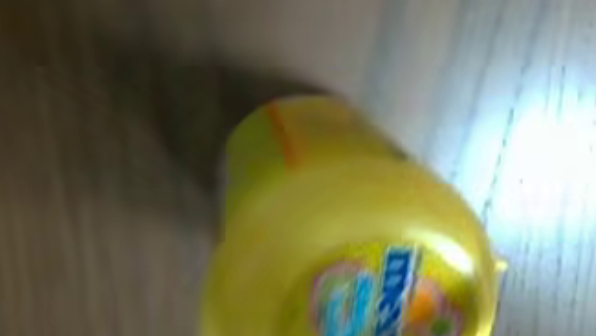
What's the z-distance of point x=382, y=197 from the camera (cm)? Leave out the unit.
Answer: 10.5
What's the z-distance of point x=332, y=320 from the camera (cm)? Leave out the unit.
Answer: 10.3
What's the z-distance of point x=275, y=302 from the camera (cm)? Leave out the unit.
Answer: 10.3
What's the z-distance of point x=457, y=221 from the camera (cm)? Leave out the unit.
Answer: 10.8
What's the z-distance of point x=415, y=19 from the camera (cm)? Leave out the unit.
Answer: 18.5
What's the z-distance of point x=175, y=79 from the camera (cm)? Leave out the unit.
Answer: 18.2
